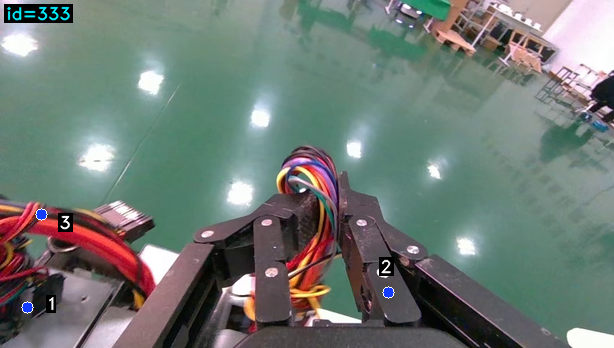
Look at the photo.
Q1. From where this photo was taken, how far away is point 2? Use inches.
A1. About 3.3 inches.

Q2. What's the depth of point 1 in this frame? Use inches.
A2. About 7.5 inches.

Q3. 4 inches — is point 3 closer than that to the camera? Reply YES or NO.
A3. NO.

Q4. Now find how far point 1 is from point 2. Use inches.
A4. About 8.9 inches.

